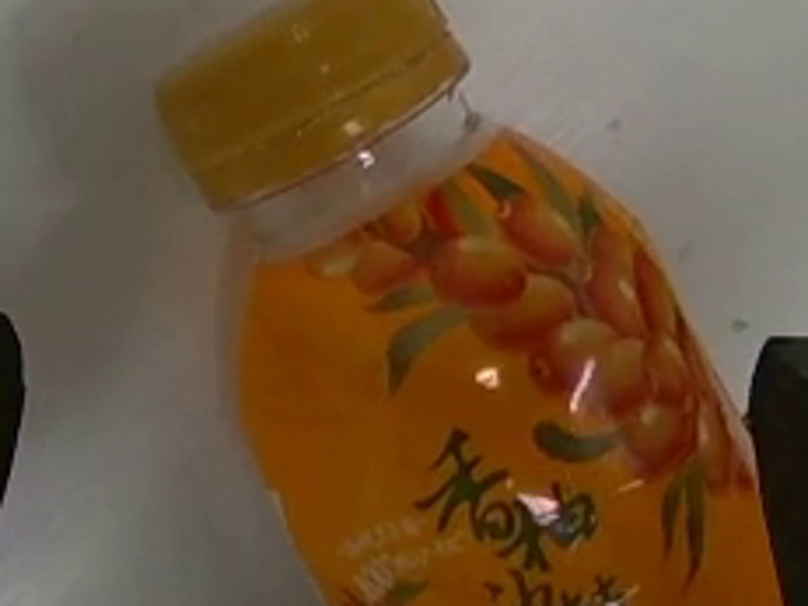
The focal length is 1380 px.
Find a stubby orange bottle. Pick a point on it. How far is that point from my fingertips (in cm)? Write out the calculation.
Where the fingertips would meet: pixel (377, 363), depth ≈ 14.9 cm
Stubby orange bottle: pixel (501, 446), depth ≈ 16.4 cm
Ahead = object depth − fingertip depth = 16.4 − 14.9 = 1.5 cm
Right of the fingertips ≈ 1.4 cm
Down from the fingertips ≈ 1.2 cm
Total distance = √(ahead² + right² + down²) = √(1.5² + 1.4² + 1.2²) = 2.4 cm
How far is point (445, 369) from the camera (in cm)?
16.4
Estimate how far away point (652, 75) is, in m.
0.244
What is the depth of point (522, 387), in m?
0.164
